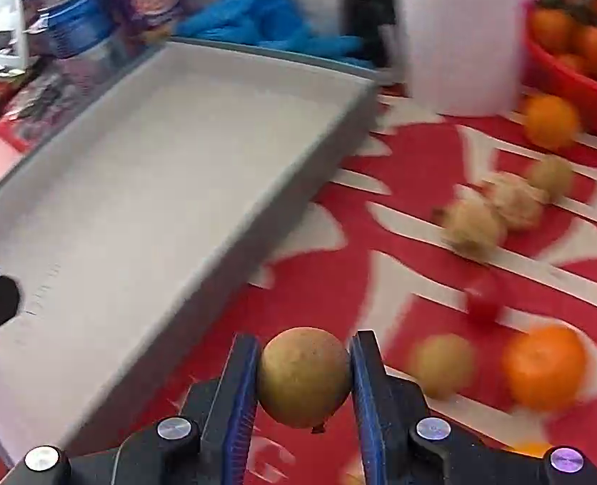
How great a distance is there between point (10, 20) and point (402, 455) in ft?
1.565

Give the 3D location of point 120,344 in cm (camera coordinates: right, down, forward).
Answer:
(-9.1, 5.2, 20.9)

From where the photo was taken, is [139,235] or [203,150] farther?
[203,150]

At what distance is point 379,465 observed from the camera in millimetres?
74

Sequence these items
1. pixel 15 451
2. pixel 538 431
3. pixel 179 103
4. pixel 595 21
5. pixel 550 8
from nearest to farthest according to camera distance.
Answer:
1. pixel 538 431
2. pixel 15 451
3. pixel 595 21
4. pixel 550 8
5. pixel 179 103

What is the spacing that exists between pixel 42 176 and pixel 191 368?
0.207 metres

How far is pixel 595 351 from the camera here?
163 mm

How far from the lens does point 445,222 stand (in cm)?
20.5

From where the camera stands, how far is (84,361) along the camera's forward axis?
206mm

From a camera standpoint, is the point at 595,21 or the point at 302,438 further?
the point at 595,21

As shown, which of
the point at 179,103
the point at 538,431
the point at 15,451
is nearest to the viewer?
the point at 538,431

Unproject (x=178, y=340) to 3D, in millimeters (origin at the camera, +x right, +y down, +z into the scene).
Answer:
(-52, 43, 185)

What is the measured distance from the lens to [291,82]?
0.295m

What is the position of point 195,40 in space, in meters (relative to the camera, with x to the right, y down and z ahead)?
(-0.085, -0.165, 0.328)

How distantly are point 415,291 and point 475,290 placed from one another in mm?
33

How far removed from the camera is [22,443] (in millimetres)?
180

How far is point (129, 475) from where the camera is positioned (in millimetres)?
65

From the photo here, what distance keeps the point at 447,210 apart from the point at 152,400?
177 mm

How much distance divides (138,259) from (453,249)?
0.170 metres

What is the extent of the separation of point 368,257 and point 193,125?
0.174 meters

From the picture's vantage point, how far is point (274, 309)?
0.690ft

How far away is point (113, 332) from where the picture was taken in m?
0.214

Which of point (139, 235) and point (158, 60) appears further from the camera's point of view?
point (158, 60)
